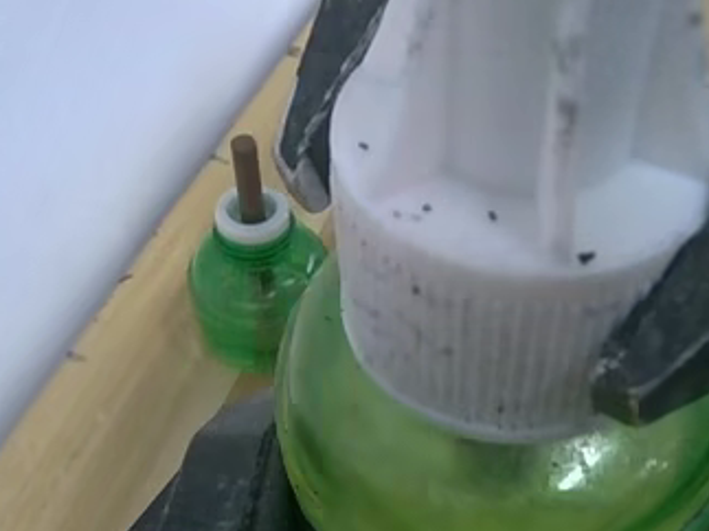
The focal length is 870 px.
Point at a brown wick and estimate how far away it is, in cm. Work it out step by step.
Position in the image: (244, 148)
Opposite edges: (242, 134), (253, 221)
Apparent span = sqrt((253 - 242)**2 + (221 - 134)**2) = 88 px
Actual span ~ 2.4 cm
Distance from the camera = focal length * actual span / apparent span = 870 * 2.4 / 88 = 23.7 cm
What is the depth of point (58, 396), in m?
0.260
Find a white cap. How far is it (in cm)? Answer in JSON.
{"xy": [538, 251], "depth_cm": 5.2}
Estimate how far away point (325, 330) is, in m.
0.072
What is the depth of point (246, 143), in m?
0.220
